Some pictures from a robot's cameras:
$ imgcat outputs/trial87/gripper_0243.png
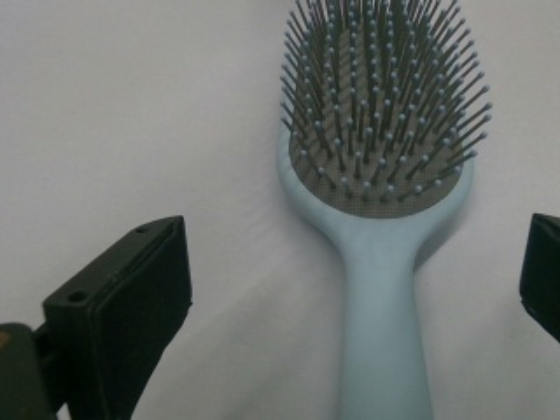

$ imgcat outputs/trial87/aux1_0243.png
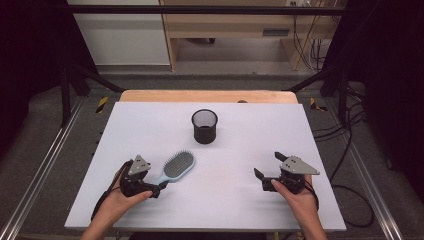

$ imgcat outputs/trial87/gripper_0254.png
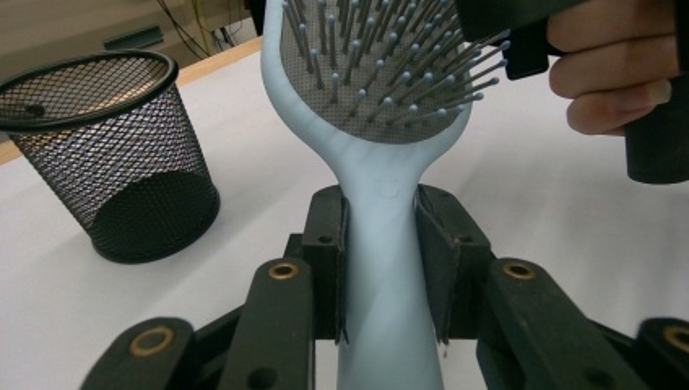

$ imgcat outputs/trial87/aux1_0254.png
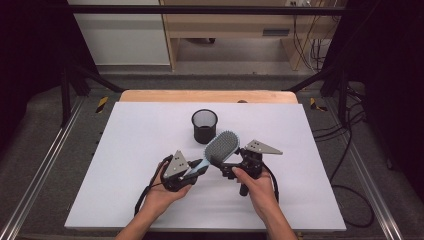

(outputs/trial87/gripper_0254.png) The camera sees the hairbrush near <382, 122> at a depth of 10 centimeters.
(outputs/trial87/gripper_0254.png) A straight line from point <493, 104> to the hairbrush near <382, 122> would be 28 centimeters long.
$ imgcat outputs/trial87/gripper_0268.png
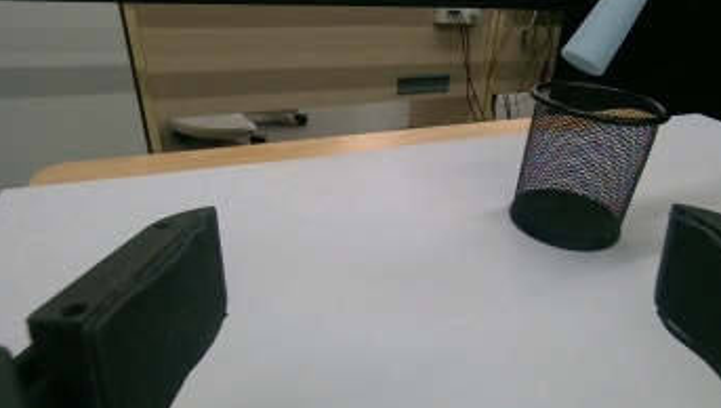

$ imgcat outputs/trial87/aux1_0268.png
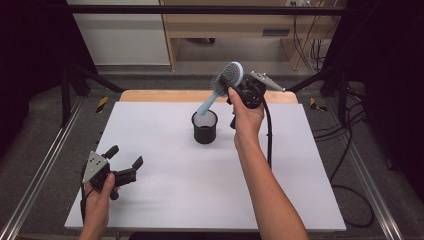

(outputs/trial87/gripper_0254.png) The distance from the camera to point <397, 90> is 10 centimeters.
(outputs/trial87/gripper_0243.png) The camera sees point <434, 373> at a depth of 11 centimeters.
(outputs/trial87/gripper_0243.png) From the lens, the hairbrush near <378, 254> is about 11 centimeters away.
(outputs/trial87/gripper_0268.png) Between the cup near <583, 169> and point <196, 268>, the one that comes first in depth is point <196, 268>.
